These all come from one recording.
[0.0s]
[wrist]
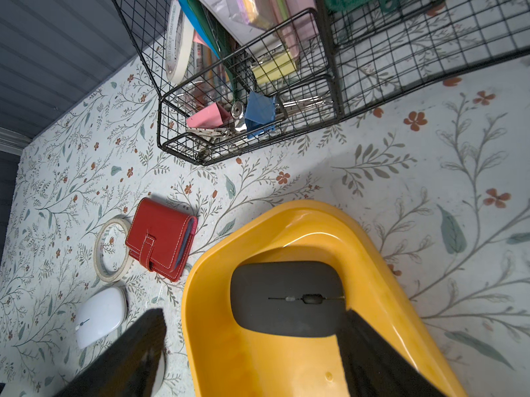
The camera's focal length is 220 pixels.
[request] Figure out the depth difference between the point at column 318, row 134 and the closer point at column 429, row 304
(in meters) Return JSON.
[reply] {"answer_m": 0.060}
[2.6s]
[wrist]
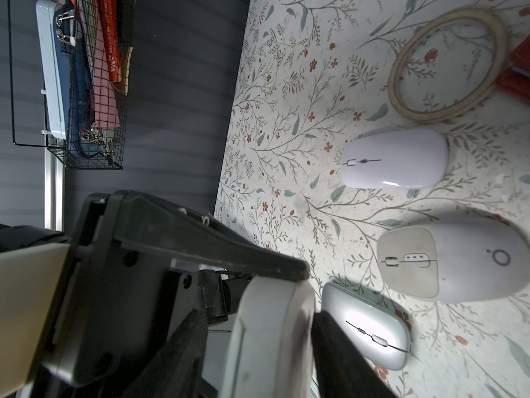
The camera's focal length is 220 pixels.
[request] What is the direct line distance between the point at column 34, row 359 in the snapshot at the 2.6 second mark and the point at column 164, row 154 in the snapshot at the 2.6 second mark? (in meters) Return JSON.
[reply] {"answer_m": 0.546}
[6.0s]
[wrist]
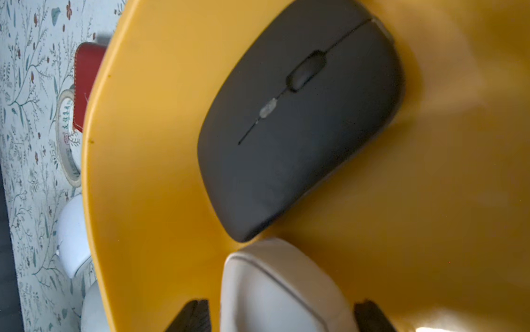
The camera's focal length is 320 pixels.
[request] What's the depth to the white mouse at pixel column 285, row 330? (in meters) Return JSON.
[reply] {"answer_m": 0.089}
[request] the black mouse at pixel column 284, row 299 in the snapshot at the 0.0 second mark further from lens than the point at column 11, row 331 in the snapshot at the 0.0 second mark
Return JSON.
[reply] {"answer": false}
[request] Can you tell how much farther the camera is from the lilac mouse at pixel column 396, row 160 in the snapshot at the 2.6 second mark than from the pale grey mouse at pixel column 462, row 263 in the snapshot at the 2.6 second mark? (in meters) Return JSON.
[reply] {"answer_m": 0.052}
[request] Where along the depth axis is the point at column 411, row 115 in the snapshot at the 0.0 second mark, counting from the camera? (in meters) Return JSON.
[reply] {"answer_m": 0.204}
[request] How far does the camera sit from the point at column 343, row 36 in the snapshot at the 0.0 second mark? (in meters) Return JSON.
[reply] {"answer_m": 0.241}
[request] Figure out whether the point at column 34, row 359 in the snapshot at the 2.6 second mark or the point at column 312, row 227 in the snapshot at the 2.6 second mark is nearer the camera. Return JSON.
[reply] {"answer": "point at column 34, row 359 in the snapshot at the 2.6 second mark"}
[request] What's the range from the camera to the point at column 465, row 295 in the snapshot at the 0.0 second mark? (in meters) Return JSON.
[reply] {"answer_m": 0.170}
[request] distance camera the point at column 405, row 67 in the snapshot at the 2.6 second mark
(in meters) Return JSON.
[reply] {"answer_m": 0.243}
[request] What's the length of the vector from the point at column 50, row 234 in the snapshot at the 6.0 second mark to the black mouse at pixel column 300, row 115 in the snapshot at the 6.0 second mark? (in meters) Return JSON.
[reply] {"answer_m": 0.469}
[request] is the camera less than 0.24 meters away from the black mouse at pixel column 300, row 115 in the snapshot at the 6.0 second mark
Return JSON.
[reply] {"answer": true}
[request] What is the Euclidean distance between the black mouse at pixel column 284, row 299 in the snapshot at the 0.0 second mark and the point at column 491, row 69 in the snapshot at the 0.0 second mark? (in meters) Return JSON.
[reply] {"answer_m": 0.242}
